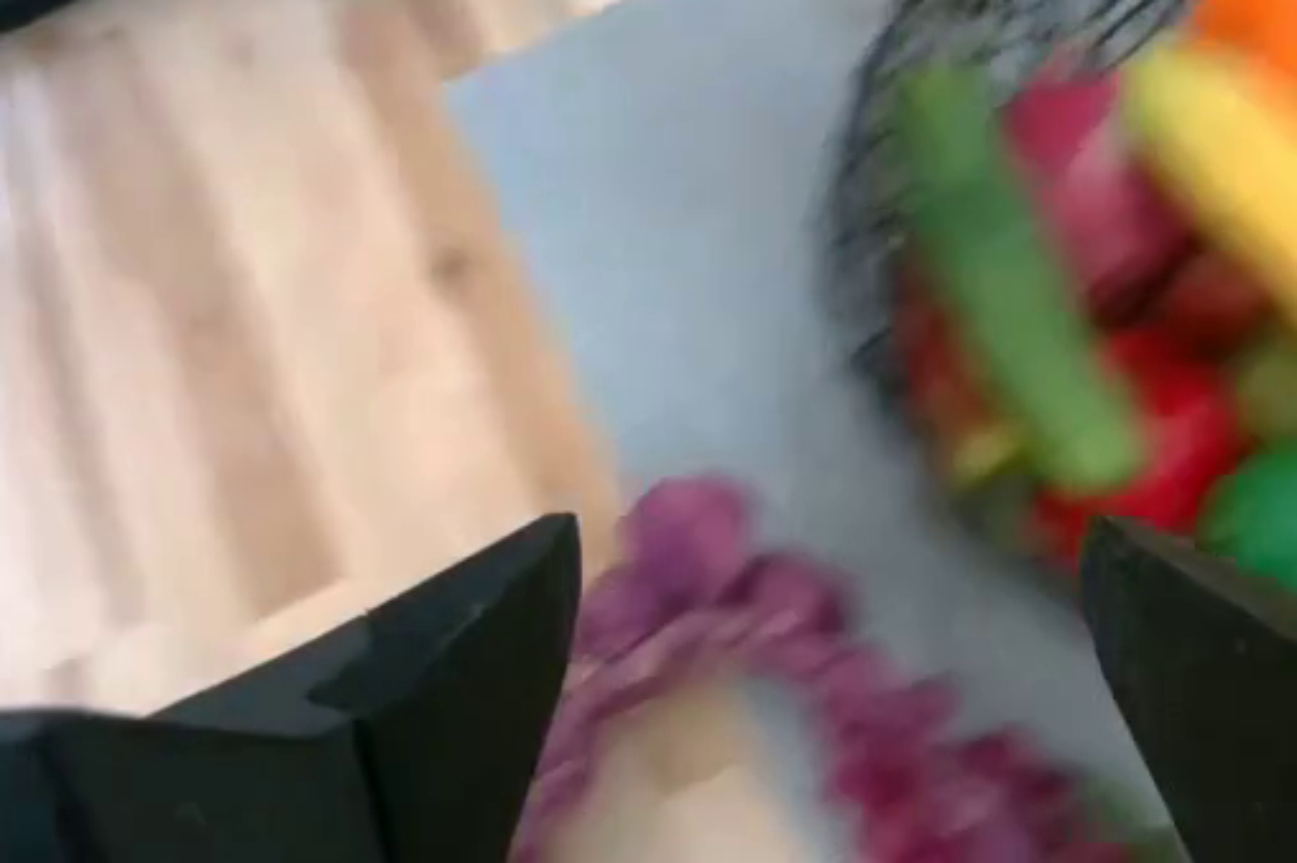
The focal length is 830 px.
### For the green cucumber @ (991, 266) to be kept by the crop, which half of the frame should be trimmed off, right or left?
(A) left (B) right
A

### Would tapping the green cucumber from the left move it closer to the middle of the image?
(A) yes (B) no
B

